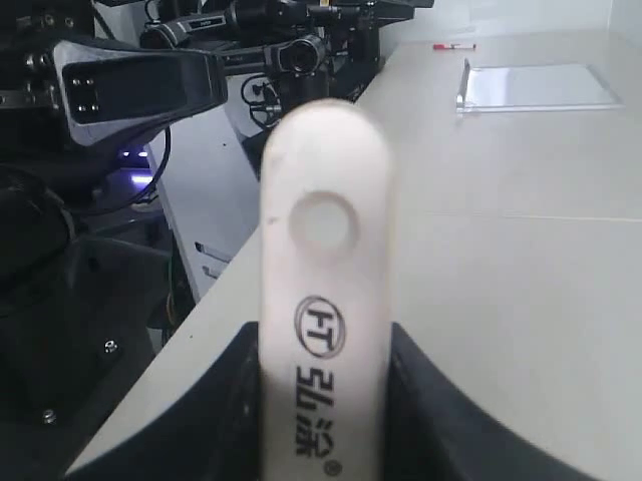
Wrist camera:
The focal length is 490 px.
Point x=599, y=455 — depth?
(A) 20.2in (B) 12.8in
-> B
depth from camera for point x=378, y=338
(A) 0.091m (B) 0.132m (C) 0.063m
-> A
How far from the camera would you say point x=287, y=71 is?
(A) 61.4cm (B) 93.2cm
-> B
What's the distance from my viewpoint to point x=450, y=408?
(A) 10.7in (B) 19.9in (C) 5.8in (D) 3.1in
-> D
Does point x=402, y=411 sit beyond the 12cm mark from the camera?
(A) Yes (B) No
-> B
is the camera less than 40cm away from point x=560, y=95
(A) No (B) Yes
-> A
